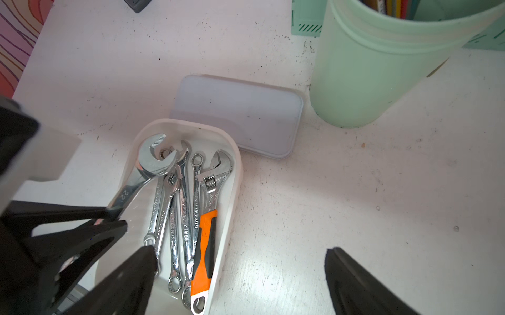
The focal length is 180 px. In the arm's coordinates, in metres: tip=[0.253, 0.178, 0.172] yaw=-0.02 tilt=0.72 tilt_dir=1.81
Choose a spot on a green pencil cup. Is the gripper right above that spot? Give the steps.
Green pencil cup: pixel (377, 51)
Spot straight below the gripper: (272, 223)
Error right in the picture: about 0.090 m
Error up in the picture: about 0.127 m
Picture right, in the arm's axes = (cos(yaw), sin(yaw)) = (cos(-0.02), sin(-0.02)) = (1.000, -0.020)
Picture up, in the arm's axes = (-sin(yaw), cos(yaw)) = (0.020, 1.000)
Move = error right * picture right + error up * picture up = 0.090 * (1.000, -0.020) + 0.127 * (0.020, 1.000) = (0.093, 0.125) m
New position = tip + move = (0.253, 0.178) + (0.093, 0.125) = (0.346, 0.303) m
Distance to move = sqrt(0.093^2 + 0.125^2) = 0.156 m
Lined up (within 0.02 m)? 0.156 >= 0.02, so no
